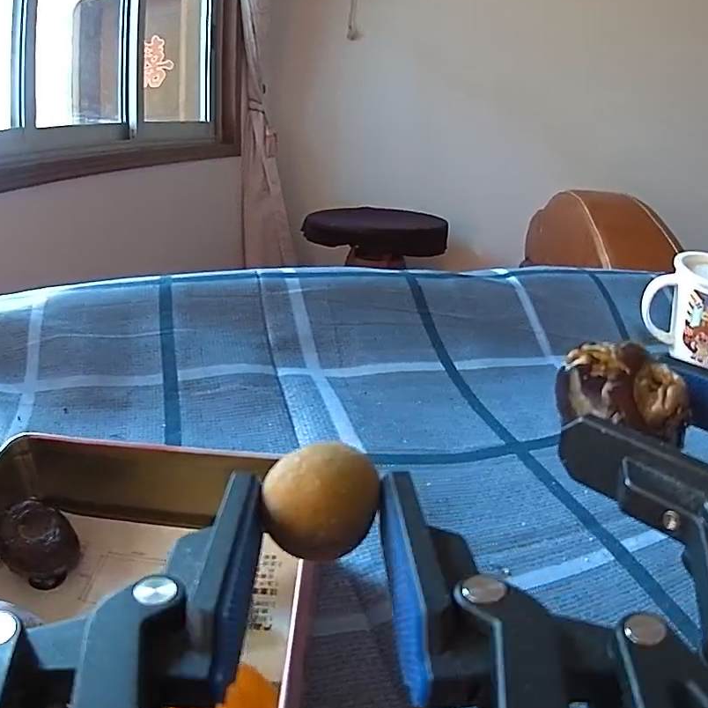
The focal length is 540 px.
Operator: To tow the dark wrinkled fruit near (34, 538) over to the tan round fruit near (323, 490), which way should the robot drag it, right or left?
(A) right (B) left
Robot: A
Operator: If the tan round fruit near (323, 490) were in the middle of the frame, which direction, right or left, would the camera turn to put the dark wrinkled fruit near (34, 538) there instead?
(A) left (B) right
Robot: A
